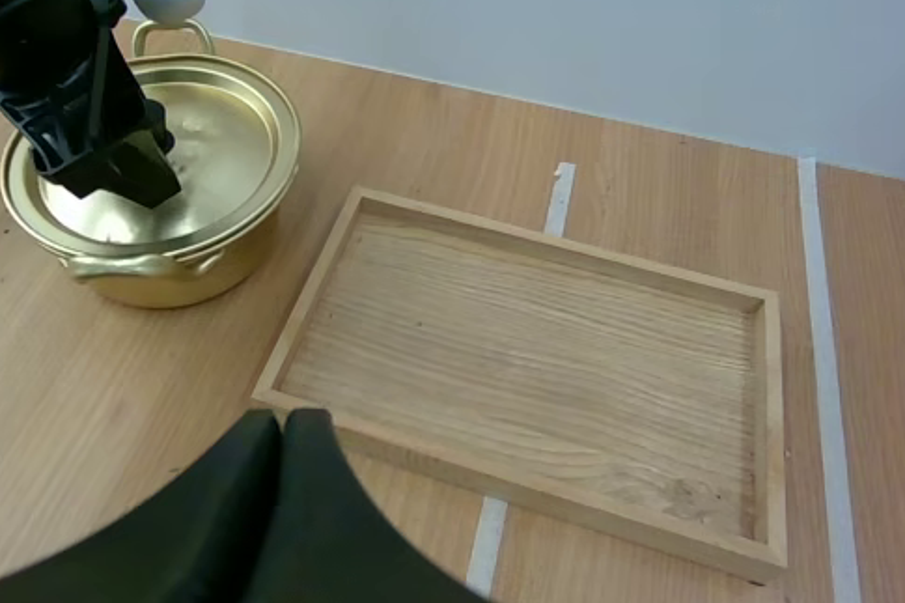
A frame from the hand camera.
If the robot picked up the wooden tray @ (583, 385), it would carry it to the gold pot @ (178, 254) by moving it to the left in the frame.
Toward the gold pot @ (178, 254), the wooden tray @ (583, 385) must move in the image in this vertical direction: up.
